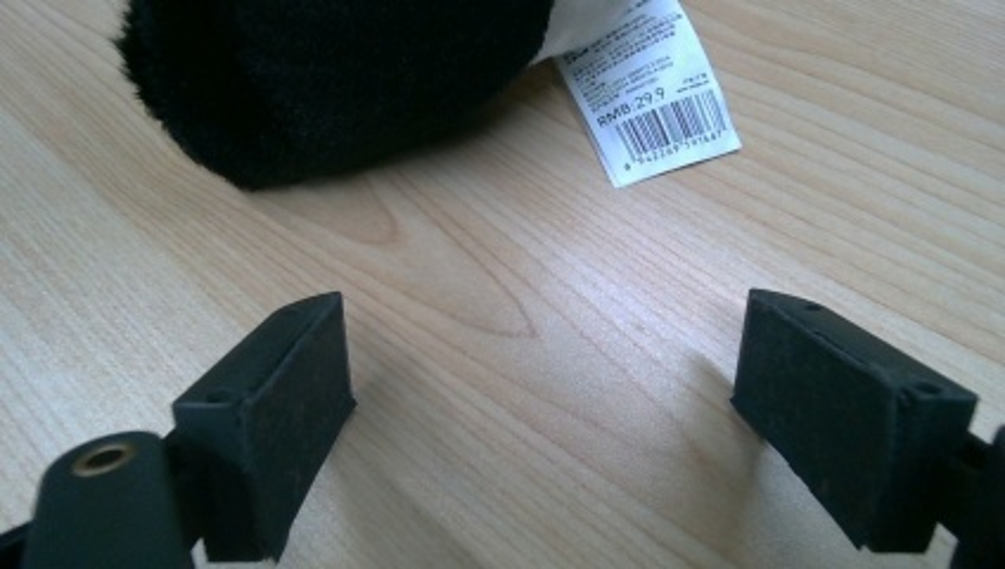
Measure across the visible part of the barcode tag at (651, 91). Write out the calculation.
Physical span: about 3.3 cm
Endpoints: (588, 120), (707, 66)
Apparent span = sqrt((707 - 588)^2 + (120 - 66)^2) = 131 px
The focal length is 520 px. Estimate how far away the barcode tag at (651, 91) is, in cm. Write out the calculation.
Depth = focal length * physical span / apparent span = 520 * 3.3 / 131 = 13.1 cm
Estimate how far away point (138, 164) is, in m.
0.131
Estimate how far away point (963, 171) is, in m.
0.131
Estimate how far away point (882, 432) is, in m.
0.061
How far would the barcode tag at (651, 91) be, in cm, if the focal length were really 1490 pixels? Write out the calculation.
Depth = focal length * physical span / apparent span = 1490 * 3.3 / 131 = 37.5 cm
